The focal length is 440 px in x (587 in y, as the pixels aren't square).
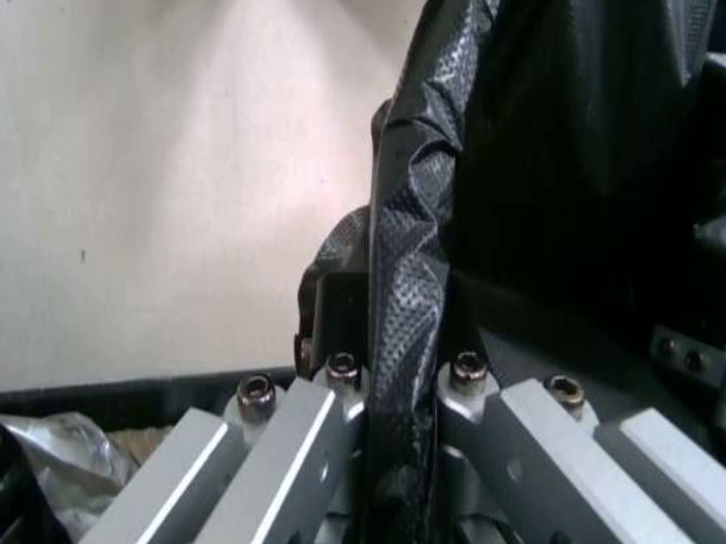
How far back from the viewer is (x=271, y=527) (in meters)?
0.068

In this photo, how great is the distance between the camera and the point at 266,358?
0.479 meters

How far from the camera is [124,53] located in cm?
31.1

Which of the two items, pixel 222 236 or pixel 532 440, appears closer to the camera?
pixel 532 440

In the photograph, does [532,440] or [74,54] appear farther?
[74,54]

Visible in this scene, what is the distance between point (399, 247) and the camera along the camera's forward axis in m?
0.106

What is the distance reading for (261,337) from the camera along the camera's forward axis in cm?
46.5

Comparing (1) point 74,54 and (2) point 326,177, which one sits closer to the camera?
(1) point 74,54

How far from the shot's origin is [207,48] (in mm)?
328

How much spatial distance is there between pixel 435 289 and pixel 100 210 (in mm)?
348

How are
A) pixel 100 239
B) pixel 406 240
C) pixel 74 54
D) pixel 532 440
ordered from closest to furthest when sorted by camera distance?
1. pixel 532 440
2. pixel 406 240
3. pixel 74 54
4. pixel 100 239

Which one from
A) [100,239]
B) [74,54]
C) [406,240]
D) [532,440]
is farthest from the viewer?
[100,239]

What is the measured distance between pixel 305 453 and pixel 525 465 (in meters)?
0.041

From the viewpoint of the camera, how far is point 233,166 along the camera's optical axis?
37.6 cm

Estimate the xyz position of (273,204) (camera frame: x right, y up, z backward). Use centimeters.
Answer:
(-8.4, 4.8, -40.3)

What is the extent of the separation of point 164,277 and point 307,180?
15.1 centimetres

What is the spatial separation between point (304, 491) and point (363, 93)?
340 millimetres

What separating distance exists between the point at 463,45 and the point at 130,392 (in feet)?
1.439

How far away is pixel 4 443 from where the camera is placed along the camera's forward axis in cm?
29.7

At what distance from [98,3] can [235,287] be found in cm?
21.4

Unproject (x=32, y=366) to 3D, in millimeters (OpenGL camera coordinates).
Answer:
(-314, -67, -395)

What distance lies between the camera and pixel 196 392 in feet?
1.523

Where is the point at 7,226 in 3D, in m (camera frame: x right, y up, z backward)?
(-0.290, 0.028, -0.335)
